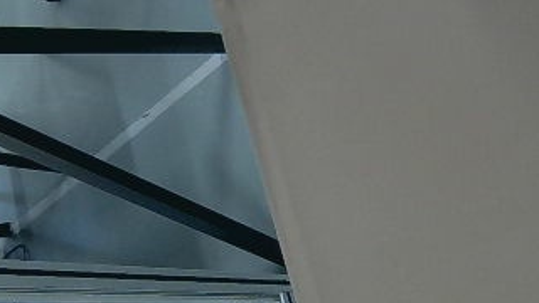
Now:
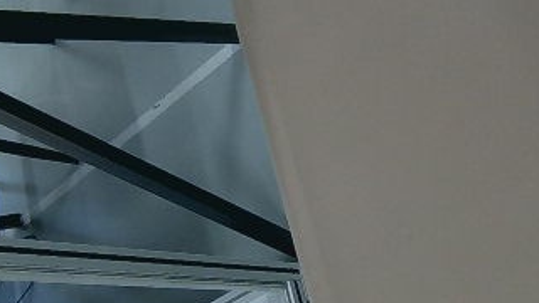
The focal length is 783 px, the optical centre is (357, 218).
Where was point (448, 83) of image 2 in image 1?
[442, 119]
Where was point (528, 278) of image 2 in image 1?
out of view
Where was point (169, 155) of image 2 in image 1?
[159, 165]
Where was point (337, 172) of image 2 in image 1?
[332, 207]
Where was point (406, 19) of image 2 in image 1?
[399, 54]
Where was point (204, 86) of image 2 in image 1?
[194, 96]
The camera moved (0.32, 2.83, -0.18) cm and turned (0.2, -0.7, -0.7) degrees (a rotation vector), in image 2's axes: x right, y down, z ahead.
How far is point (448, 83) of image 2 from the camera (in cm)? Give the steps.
In image 1: (442, 119)
Lens distortion: small
With the camera's turn undone = (442, 119) rotated by (-0.2, 0.7, 0.7) degrees = (453, 123)
Parallax in y = 123 − 83 = 40 px
Pixels from centre = 123 − 218 = -95 px
Depth = (focal length × move down − pixels from centre × move ahead) ÷ parallax = (783 × 2.83 − (-95) × (-0.18)) ÷ 40 = (2215.89 − 17.1) ÷ 40 = 2198.79 ÷ 40 = 55.0 cm
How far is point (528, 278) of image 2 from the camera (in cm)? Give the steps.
In image 1: out of view, so can't triangulate
Depth ≈ 48.9 cm
